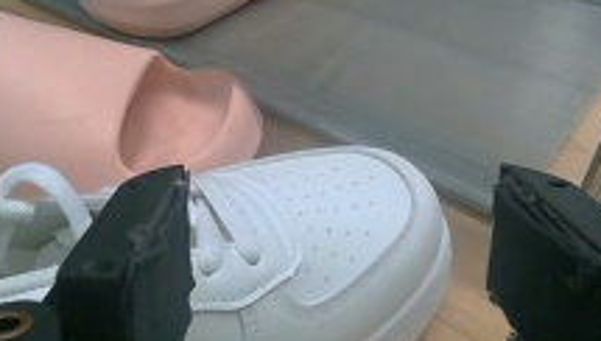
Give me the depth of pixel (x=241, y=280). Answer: 0.183m
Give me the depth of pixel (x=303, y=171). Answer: 0.234m
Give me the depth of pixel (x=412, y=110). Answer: 0.357m
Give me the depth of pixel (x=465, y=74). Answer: 0.385m
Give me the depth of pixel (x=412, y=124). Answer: 0.346m
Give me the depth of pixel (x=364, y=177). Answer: 0.234m
